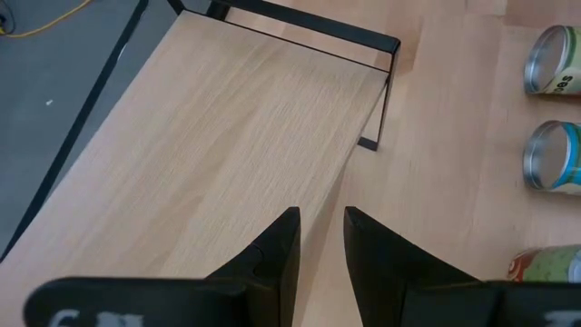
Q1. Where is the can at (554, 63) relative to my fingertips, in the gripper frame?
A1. Right: 24.9 centimetres, up: 5.3 centimetres, forward: 21.2 centimetres.

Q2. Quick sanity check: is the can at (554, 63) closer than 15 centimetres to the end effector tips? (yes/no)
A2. No.

